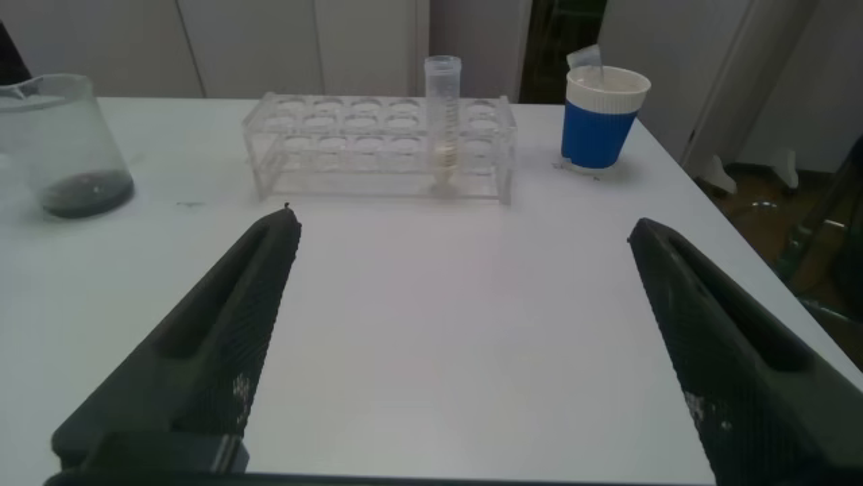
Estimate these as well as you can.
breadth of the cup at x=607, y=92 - 6.2 centimetres
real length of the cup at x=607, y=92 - 10.3 centimetres
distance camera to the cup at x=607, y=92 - 39.5 centimetres
